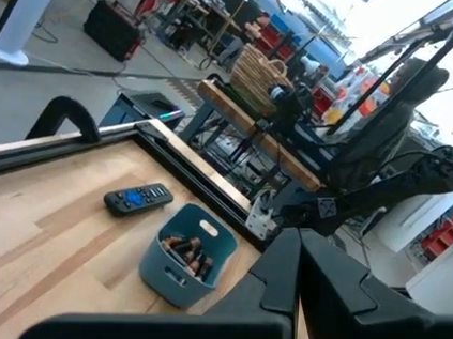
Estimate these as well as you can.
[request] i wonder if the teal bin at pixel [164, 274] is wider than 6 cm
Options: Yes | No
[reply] Yes
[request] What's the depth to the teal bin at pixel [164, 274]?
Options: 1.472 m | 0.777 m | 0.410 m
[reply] 0.410 m
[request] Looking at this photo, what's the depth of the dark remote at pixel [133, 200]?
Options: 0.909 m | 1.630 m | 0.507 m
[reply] 0.507 m
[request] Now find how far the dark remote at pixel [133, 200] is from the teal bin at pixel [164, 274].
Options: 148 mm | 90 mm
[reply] 148 mm
